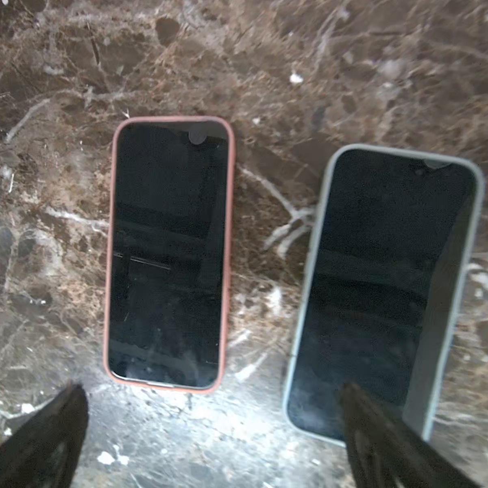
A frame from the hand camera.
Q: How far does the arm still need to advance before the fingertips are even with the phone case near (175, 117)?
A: ~11 centimetres
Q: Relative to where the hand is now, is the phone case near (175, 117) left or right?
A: Left
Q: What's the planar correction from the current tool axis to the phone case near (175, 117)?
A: Left: 2 centimetres / up: 8 centimetres
